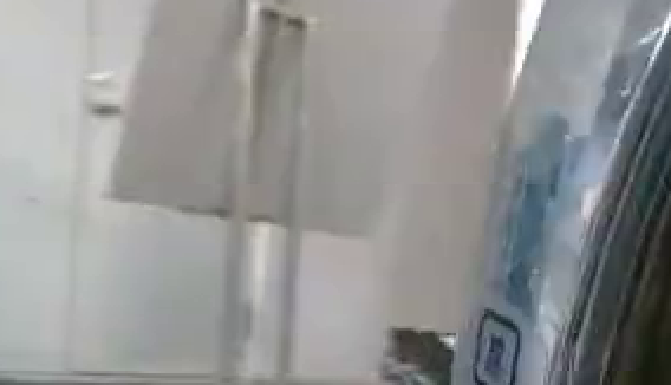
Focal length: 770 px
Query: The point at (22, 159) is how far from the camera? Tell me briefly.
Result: About 2.89 m.
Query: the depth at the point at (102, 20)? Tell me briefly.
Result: 2.98 m or so.
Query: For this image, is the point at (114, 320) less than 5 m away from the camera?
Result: yes
